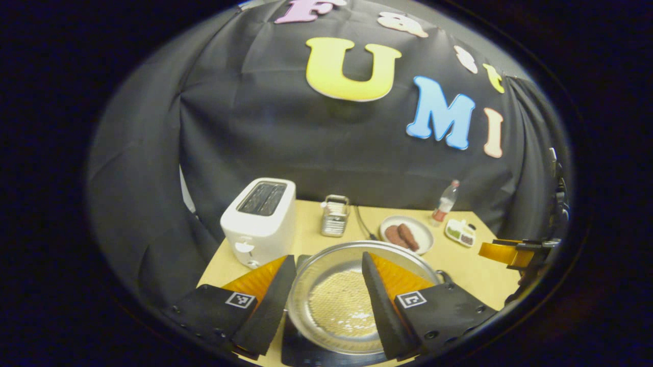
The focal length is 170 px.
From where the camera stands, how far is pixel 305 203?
0.640 meters

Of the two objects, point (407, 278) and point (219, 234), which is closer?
point (407, 278)

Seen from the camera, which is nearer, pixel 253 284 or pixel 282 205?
pixel 253 284

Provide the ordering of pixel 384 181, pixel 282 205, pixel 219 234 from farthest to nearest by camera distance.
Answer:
pixel 219 234, pixel 384 181, pixel 282 205

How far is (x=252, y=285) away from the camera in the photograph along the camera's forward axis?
0.262 feet

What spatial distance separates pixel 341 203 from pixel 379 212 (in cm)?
19.2

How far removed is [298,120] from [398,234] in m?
0.549

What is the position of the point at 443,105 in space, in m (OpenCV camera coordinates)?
(0.465, -0.361, 0.442)

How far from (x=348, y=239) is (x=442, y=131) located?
593 millimetres

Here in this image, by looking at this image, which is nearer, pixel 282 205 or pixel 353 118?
pixel 282 205

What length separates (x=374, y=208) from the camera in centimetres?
66.0

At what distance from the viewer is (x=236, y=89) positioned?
416 millimetres

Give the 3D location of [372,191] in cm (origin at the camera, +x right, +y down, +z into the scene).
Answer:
(18.9, 2.9, 64.8)

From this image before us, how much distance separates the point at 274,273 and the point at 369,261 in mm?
77

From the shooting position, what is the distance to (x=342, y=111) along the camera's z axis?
0.485 m

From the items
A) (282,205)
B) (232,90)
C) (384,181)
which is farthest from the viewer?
(384,181)

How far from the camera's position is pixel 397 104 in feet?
1.517

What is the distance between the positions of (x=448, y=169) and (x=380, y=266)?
0.710 m

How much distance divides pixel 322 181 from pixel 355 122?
27.7 cm

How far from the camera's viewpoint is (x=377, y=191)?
0.648 m

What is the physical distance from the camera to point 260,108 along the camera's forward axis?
46.7 cm

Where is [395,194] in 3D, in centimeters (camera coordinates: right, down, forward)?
(29.9, 4.3, 65.5)

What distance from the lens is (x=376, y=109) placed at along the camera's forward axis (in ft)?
1.566
